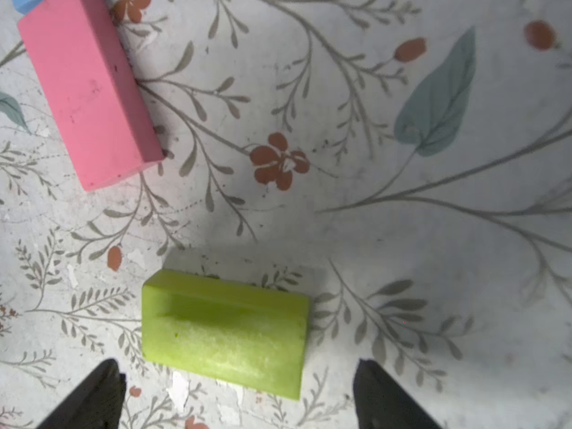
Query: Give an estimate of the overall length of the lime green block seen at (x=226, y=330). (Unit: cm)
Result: I'd put the lime green block seen at (x=226, y=330) at 6.0 centimeters.
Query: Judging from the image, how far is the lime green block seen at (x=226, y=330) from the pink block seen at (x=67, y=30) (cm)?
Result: They're about 10.9 centimeters apart.
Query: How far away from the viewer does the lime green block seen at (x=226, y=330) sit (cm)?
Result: About 10.7 centimeters from the camera.
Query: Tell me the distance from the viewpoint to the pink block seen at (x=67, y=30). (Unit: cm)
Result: About 10.3 centimeters.
